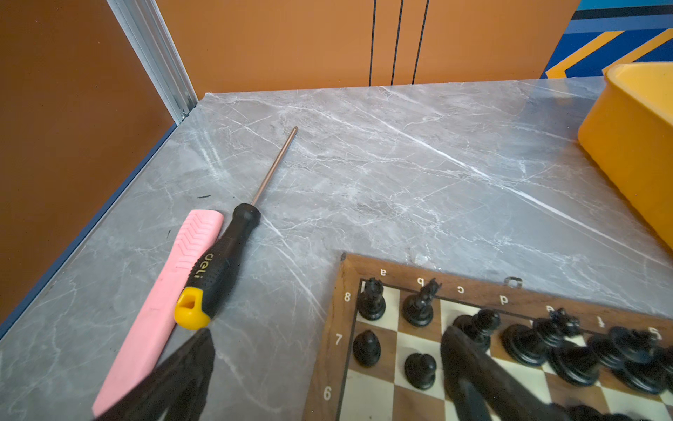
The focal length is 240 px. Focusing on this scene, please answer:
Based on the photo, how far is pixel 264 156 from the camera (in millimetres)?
290

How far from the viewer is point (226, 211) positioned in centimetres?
23.7

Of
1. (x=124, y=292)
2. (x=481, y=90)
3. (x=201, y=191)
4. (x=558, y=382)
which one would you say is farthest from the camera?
(x=481, y=90)

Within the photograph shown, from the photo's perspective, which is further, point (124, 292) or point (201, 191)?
point (201, 191)

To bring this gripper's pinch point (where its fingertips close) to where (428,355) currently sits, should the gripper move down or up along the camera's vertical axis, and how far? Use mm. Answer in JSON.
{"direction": "down", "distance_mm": 24}

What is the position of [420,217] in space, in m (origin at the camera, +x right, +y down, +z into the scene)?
(0.084, 0.009, 0.216)

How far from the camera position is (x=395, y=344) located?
0.456 ft

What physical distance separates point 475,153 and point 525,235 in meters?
0.106

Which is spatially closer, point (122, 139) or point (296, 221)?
point (296, 221)

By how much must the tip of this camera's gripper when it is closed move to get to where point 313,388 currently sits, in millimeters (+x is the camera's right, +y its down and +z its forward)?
(-7, 41, 34)

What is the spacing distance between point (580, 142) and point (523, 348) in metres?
0.256

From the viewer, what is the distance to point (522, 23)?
34.1 cm

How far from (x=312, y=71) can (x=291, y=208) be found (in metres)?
0.276

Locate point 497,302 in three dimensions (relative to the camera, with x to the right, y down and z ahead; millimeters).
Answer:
(109, 57, 151)

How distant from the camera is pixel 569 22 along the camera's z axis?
33.7cm

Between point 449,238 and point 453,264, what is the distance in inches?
0.92

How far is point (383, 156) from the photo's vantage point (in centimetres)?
27.5

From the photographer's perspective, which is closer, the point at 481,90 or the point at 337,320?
the point at 337,320

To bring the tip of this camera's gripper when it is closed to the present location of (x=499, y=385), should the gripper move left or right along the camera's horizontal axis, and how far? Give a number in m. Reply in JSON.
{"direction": "right", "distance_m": 0.048}

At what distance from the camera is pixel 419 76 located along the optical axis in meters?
0.398

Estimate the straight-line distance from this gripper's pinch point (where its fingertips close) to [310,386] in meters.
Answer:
0.055

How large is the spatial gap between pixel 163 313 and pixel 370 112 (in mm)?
317

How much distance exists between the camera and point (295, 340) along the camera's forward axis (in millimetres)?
158

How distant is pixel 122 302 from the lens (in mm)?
184

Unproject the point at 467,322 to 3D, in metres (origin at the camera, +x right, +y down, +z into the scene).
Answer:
(0.080, 0.063, 0.137)

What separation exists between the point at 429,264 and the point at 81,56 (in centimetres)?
43.5

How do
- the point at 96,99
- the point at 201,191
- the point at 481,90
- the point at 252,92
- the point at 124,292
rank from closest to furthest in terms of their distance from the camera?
the point at 124,292, the point at 201,191, the point at 96,99, the point at 481,90, the point at 252,92
